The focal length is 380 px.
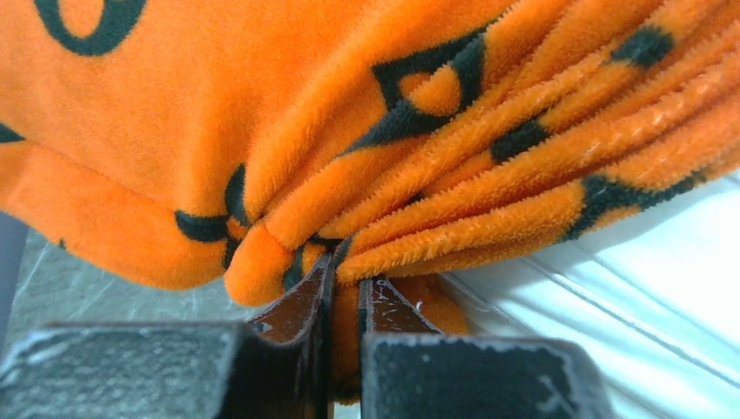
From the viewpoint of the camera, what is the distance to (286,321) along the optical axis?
0.078 metres

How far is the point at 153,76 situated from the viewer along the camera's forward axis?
0.413 feet

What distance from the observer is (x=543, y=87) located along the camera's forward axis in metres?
0.100

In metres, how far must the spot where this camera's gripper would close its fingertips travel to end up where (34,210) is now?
0.134

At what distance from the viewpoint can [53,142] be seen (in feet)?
0.504

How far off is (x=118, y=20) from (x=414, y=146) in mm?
106

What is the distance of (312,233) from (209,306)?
258mm

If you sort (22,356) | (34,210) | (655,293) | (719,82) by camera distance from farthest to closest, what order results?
(34,210) > (655,293) > (719,82) > (22,356)

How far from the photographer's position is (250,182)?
12.7cm

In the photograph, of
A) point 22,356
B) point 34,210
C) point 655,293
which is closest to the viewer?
point 22,356

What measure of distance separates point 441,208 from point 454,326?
0.057 meters

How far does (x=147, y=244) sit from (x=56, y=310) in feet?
1.032

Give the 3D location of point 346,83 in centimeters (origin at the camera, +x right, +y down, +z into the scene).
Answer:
(-0.7, -3.7, 10.8)

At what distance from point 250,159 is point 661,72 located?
0.121 meters

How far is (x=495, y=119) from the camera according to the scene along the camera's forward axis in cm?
10.3

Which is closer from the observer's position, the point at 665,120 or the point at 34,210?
the point at 665,120

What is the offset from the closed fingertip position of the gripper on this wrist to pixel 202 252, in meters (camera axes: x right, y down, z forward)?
(-0.061, -0.001, 0.002)

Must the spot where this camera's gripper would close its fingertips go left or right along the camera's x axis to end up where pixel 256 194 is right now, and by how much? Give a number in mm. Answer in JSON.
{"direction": "left", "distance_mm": 32}

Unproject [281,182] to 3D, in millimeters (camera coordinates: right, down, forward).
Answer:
(-29, -10, 124)

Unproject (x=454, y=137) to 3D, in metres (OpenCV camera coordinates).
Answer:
(0.024, -0.021, 0.107)

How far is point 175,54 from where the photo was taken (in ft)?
0.396

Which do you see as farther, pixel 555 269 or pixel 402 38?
pixel 555 269

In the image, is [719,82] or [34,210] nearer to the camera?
[719,82]

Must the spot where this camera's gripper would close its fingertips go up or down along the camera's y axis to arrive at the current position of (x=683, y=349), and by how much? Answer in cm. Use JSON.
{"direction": "down", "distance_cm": 2.7}

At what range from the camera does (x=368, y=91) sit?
11.0 cm

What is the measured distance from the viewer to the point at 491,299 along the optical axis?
14.3cm
